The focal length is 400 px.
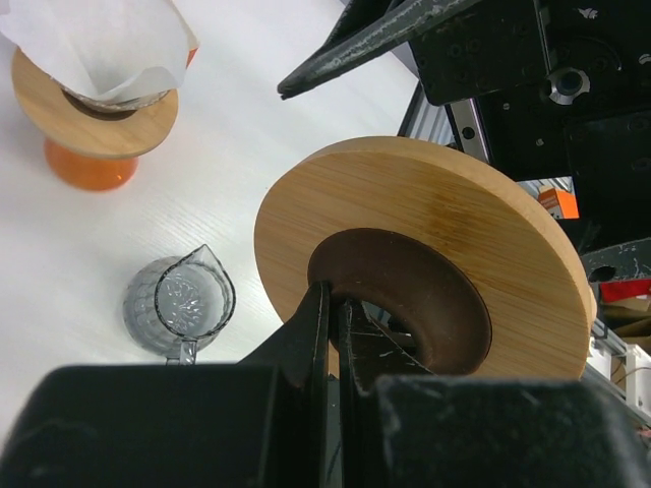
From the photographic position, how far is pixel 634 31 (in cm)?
13.7

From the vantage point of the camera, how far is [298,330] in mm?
97

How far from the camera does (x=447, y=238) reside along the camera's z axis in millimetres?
111

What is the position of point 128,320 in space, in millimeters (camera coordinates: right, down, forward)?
(-206, 78, 403)

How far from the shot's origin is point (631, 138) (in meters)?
0.14

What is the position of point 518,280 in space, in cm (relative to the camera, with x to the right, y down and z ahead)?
(5.1, 1.0, 10.8)

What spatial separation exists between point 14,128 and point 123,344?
0.820 ft

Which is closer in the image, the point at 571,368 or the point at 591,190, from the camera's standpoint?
the point at 571,368

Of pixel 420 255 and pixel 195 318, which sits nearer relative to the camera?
pixel 420 255

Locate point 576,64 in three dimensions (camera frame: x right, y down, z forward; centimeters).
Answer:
(9.4, -6.9, 15.0)

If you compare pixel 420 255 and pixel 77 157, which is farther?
pixel 77 157

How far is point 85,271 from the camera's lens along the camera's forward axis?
0.41 meters

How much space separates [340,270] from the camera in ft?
0.43

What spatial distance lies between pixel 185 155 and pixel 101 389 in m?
0.51

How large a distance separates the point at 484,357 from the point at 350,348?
2.37 inches

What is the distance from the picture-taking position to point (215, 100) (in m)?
0.54

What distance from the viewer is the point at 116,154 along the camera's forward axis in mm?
322

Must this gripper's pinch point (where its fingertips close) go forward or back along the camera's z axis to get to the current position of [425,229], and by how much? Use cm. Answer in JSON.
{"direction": "back", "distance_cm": 3.6}

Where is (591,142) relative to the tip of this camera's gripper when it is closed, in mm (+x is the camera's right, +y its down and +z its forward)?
(99, -58, 1)

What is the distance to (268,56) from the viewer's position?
60.8cm

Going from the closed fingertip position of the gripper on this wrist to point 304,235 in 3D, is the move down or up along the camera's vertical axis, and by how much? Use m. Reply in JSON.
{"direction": "up", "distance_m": 0.022}

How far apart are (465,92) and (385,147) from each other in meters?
0.08

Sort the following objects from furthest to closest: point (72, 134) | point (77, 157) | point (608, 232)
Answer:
point (77, 157), point (72, 134), point (608, 232)

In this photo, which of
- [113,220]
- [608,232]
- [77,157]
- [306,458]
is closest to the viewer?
[306,458]

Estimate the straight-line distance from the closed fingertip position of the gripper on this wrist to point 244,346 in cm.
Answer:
37.0

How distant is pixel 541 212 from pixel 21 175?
0.48m

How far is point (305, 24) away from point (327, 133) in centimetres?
19.8
